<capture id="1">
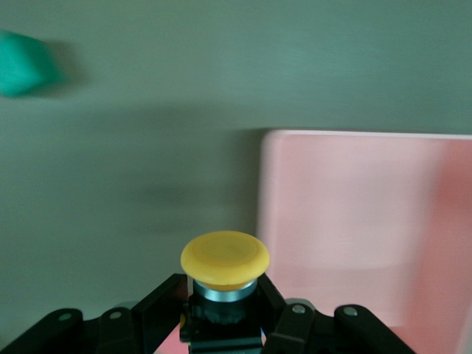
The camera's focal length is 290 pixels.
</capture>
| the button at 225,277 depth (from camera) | 11.6 cm |
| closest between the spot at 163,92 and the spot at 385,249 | the spot at 163,92 |
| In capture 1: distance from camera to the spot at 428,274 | 37.5 cm |
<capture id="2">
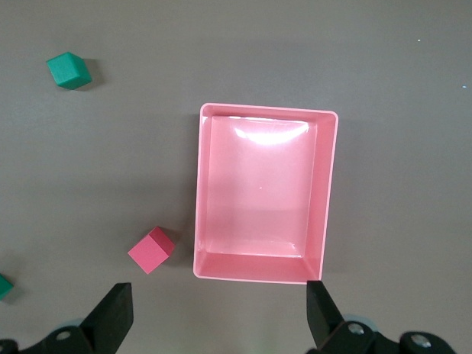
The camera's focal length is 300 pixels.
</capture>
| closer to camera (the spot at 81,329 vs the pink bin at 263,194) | the spot at 81,329 |
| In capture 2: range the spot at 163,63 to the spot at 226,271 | 43.3 cm |
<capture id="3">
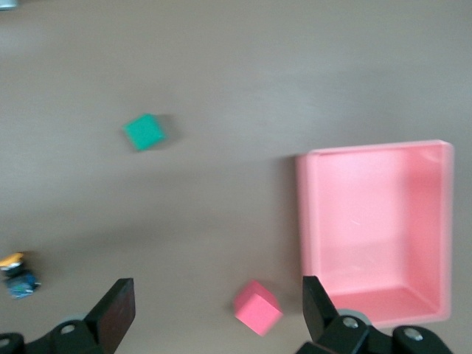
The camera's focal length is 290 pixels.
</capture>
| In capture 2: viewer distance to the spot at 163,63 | 59.8 cm |
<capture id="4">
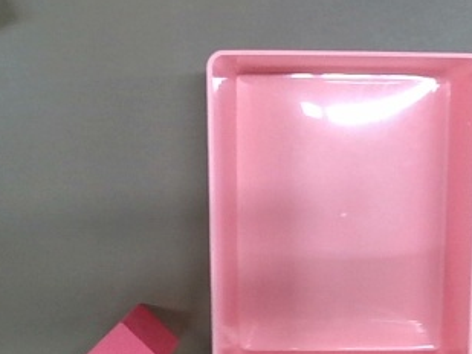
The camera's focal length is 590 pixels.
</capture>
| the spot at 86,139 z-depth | 64.5 cm |
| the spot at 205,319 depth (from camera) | 64.8 cm |
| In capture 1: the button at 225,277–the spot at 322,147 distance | 27.3 cm |
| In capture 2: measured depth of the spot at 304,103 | 60.2 cm |
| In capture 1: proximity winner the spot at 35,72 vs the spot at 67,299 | the spot at 35,72 |
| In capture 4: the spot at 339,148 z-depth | 60.3 cm |
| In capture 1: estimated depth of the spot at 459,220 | 32.7 cm |
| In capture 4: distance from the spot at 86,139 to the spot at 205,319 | 22.7 cm |
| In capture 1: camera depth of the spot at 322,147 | 35.2 cm |
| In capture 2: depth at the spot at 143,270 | 65.6 cm |
